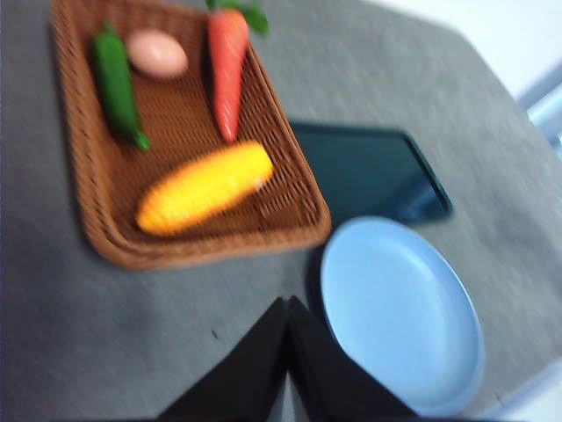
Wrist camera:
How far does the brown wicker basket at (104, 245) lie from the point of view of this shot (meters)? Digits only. 0.244
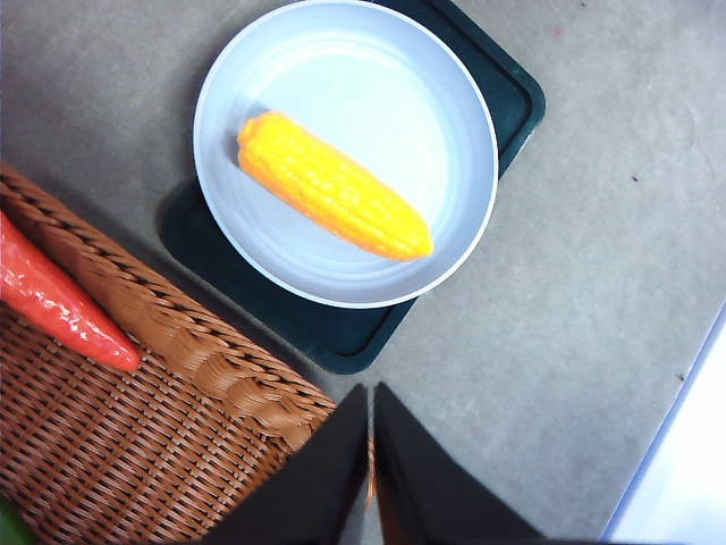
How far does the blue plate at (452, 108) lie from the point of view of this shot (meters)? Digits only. 0.370
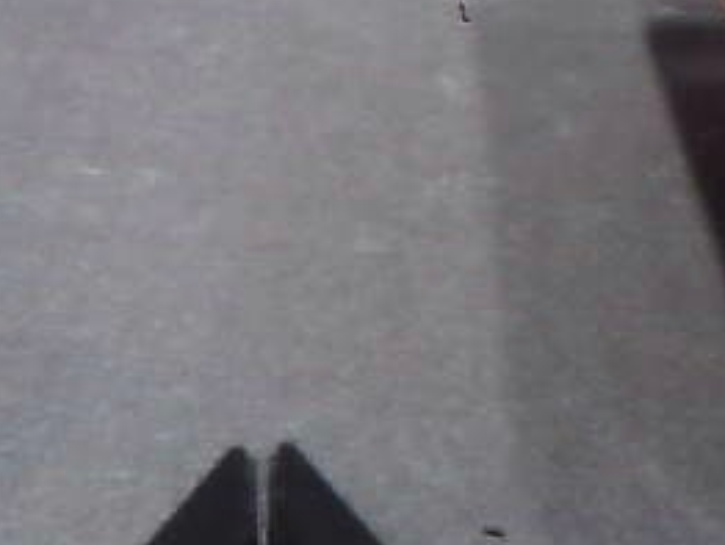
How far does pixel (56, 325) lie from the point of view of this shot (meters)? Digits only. 0.309
